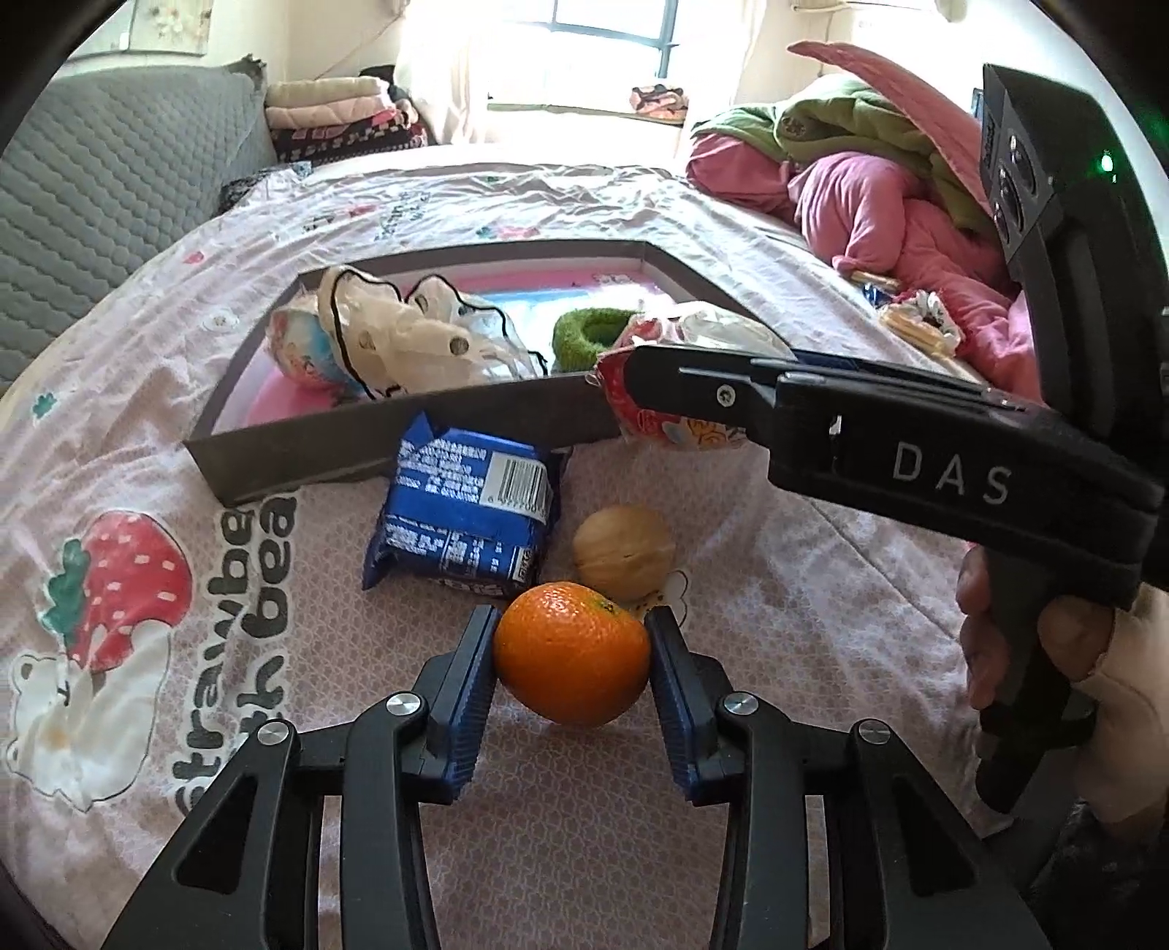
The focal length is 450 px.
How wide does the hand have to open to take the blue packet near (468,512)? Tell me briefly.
Around 0.054 m across.

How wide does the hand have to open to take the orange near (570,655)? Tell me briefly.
Best guess: 0.037 m.

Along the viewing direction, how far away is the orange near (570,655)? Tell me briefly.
0.094 m from the camera.

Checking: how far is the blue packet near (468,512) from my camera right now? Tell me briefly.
Depth: 0.143 m.

